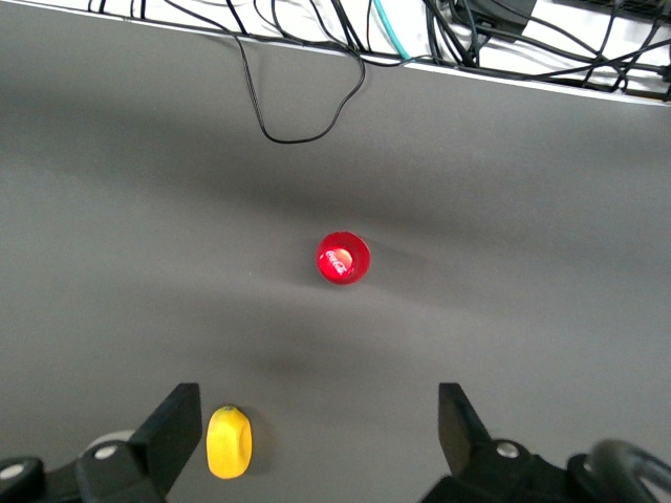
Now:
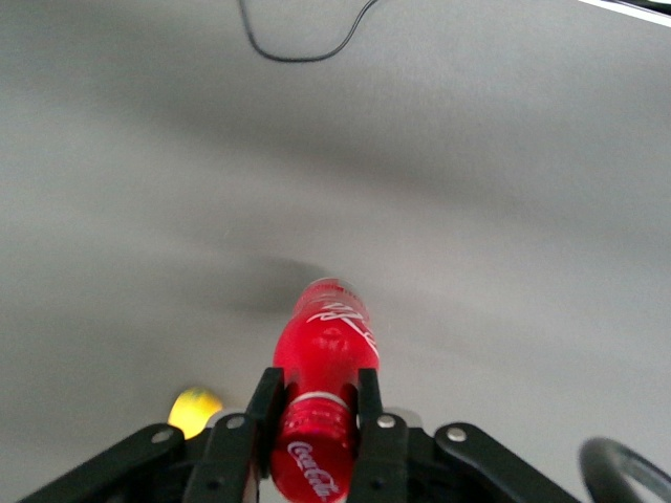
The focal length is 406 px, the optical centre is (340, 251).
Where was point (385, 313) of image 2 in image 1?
[380, 330]
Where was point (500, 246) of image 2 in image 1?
[468, 267]
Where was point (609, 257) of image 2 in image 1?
[560, 269]
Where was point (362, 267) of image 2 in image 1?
[358, 293]
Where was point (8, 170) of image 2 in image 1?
[89, 238]
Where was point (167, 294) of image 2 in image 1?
[205, 326]
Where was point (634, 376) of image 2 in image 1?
[604, 372]
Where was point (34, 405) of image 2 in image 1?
[97, 428]
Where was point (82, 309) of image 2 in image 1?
[138, 343]
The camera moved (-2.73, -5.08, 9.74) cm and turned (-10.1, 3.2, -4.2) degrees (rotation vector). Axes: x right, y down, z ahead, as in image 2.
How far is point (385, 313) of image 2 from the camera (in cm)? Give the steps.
Same point in image 1: (380, 330)
Lens distortion: small
Without the rotation = (380, 330) rotated by (10.1, -3.2, 4.2) degrees = (353, 259)
Shift in y = 259 - 313 = -54 px
Pixels from centre = 259 - 251 = 8 px
Depth = (focal length * move down - pixels from centre * move ahead) / shift = (406 * (-5.08) - 8 * 9.74) / (-54) = (-2062.48 - 77.92) / (-54) = -2140.4 / (-54) = 39.6 cm
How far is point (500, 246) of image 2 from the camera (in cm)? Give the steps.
Same point in image 1: (468, 267)
Lens distortion: small
Without the rotation = (468, 267) rotated by (10.1, -3.2, 4.2) degrees = (445, 204)
Shift in x = 445 - 500 = -55 px
Pixels from centre = 445 - 340 = 105 px
Depth = (focal length * move right - pixels from centre * move ahead) / shift = (406 * (-2.73) - 105 * 9.74) / (-55) = (-1108.38 - 1022.7) / (-55) = -2131.08 / (-55) = 38.7 cm
